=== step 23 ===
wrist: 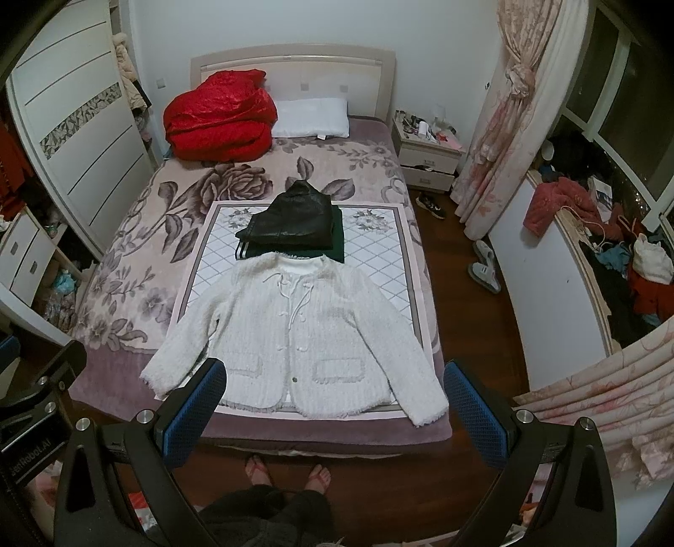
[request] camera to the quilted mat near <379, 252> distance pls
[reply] The depth of the quilted mat near <379, 252> is 0.953 metres.
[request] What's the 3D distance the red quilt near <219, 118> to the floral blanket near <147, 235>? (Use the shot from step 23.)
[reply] Measured point to point, the red quilt near <219, 118> and the floral blanket near <147, 235> are 0.706 metres apart.
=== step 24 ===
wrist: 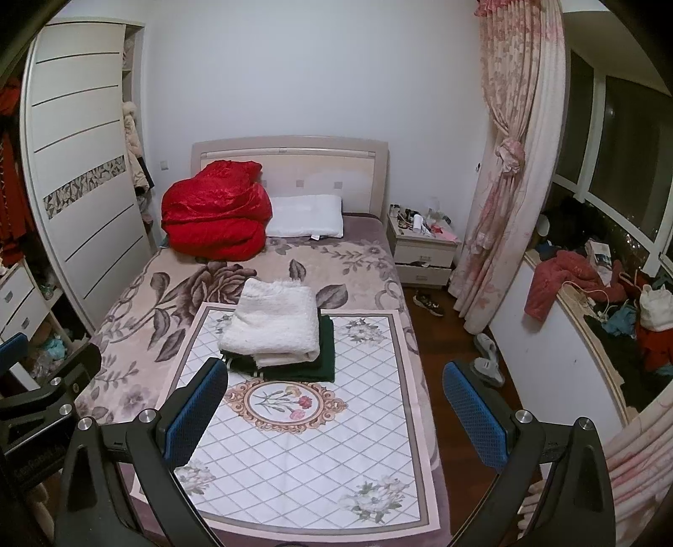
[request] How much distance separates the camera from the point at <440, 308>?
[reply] The point at <440, 308> has a depth from the camera of 2.029 metres.
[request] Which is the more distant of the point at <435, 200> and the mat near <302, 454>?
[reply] Of the point at <435, 200> and the mat near <302, 454>, the one farther from the camera is the point at <435, 200>.
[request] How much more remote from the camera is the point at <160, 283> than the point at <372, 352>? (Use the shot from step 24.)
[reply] The depth of the point at <160, 283> exceeds that of the point at <372, 352> by 0.308 metres.
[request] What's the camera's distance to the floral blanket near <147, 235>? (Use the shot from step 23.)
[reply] The floral blanket near <147, 235> is at a depth of 0.968 metres.
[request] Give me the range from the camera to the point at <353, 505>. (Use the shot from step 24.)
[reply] The range from the camera to the point at <353, 505> is 0.610 metres.
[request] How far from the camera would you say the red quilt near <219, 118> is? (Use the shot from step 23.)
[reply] Relative to the camera, the red quilt near <219, 118> sits at a depth of 1.059 metres.
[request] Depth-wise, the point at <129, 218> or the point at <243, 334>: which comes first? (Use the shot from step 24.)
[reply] Between the point at <129, 218> and the point at <243, 334>, the one closer to the camera is the point at <243, 334>.
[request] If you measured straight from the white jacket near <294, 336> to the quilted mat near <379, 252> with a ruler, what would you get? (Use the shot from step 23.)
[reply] The vector from the white jacket near <294, 336> to the quilted mat near <379, 252> has a length of 0.440 metres.
